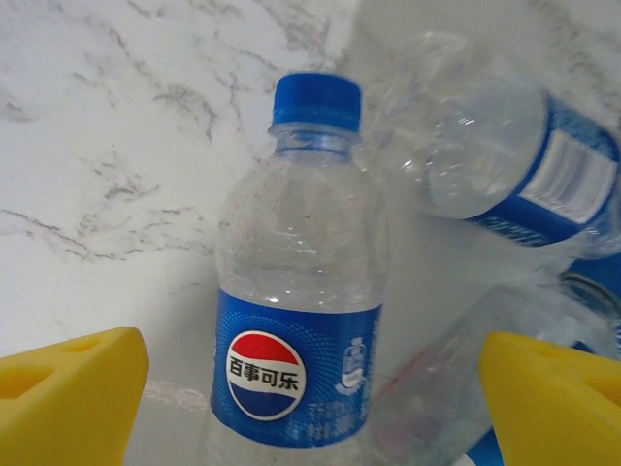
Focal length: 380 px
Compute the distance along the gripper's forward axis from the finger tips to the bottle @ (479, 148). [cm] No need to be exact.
5 cm.

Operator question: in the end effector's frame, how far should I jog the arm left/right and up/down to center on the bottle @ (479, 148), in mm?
Right: 54 mm, up: 35 mm.

